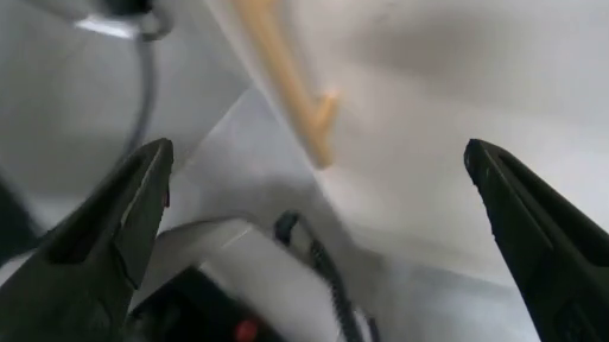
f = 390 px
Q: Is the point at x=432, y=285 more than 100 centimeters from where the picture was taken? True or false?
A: false
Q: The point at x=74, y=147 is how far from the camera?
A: 72.1 centimeters
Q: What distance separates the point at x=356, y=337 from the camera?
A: 58.1 centimeters
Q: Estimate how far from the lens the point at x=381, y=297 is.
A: 76.3 centimeters
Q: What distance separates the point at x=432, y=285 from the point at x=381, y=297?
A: 10.0 centimeters
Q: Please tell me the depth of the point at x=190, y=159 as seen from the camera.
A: 101.2 centimeters
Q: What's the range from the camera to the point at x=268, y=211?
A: 91.3 centimeters
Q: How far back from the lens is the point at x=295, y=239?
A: 70.3 centimeters
